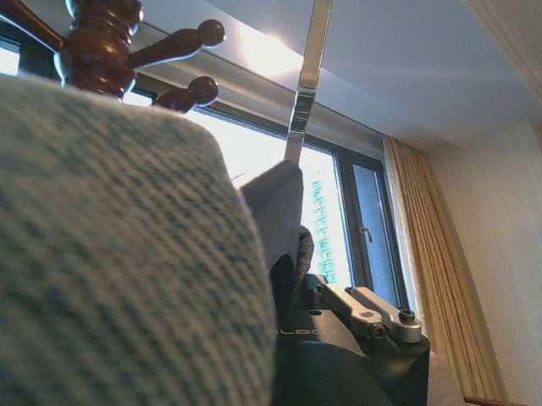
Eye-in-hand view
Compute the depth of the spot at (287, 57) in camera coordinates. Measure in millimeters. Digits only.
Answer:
1720
